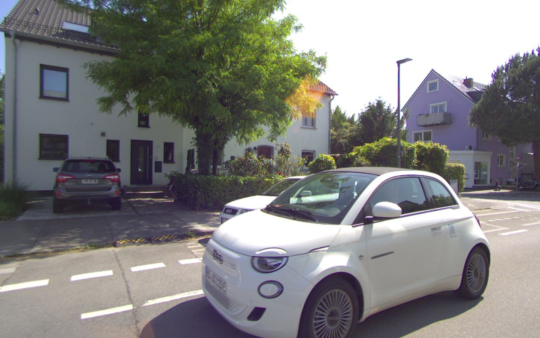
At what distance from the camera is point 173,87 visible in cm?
956

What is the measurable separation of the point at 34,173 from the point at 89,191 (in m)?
5.91

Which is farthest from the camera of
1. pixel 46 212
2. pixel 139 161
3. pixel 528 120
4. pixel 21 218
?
pixel 528 120

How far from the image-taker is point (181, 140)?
15862mm

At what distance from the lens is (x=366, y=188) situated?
4.90 meters

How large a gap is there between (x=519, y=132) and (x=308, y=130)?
18227mm

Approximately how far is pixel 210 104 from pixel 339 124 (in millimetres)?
15127

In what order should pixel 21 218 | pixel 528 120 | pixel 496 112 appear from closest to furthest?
pixel 21 218
pixel 528 120
pixel 496 112

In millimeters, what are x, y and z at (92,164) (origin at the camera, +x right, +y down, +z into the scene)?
(-5298, -138, 8966)

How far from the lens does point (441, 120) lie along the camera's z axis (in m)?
34.6

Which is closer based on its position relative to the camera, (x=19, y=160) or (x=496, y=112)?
(x=19, y=160)

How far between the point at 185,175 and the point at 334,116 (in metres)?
16.0

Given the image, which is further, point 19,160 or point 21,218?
point 19,160

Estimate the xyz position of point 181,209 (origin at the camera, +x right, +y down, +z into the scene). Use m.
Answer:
(-2.69, 1.17, 9.09)

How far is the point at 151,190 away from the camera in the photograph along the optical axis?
1346 centimetres

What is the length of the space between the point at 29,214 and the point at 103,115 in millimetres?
7472

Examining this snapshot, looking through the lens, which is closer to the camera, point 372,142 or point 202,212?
point 202,212

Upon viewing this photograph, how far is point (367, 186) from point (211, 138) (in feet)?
27.1

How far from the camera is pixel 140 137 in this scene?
1492 centimetres

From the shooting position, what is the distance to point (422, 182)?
12.3 feet

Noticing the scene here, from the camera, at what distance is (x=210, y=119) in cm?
1114

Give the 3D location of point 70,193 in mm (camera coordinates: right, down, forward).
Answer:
(-5790, 678, 8707)

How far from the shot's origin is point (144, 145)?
15.0 m
